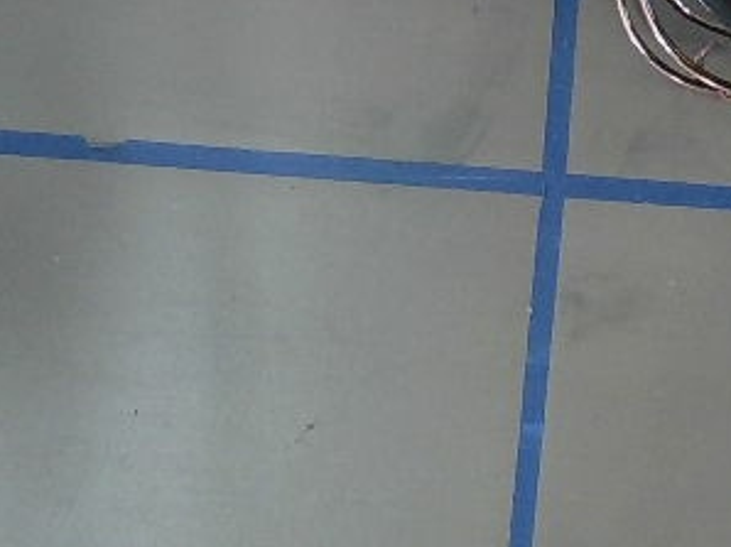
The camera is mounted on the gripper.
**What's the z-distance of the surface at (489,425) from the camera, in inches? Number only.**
18.8

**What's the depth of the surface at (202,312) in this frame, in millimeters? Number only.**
486

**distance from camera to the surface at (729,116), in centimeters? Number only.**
44.1

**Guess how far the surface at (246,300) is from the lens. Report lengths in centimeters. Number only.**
48.3

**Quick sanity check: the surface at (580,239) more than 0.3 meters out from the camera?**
Yes

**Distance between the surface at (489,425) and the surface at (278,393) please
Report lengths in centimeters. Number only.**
8.9

